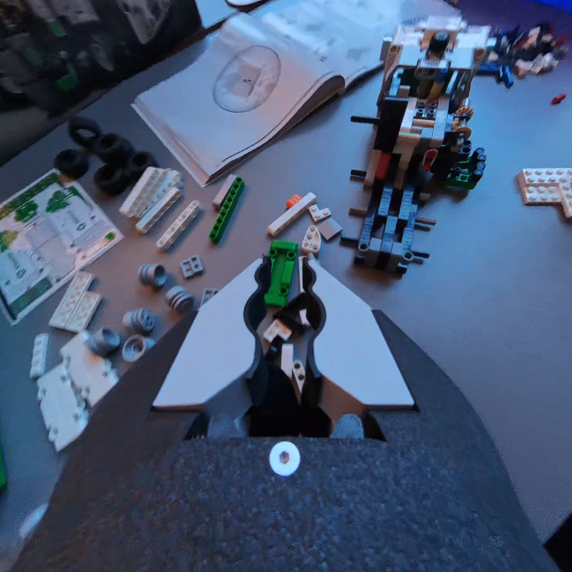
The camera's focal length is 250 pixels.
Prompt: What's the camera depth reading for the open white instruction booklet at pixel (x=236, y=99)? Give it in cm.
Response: Estimated at 28.4 cm.

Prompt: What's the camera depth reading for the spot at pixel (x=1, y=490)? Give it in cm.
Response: Estimated at 17.0 cm.

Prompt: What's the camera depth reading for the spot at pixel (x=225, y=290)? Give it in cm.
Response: Estimated at 10.8 cm.

